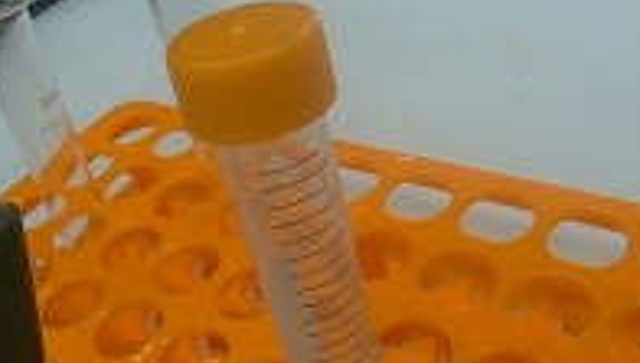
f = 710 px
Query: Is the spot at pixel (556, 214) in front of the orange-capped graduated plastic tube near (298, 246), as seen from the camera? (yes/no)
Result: no
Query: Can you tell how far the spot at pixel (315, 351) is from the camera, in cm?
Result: around 11.6 cm
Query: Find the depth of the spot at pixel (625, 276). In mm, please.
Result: around 152 mm
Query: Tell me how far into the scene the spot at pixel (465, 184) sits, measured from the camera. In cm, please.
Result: around 18.7 cm
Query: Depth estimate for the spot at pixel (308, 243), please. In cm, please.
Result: around 10.3 cm
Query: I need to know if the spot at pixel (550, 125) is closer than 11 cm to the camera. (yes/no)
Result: no
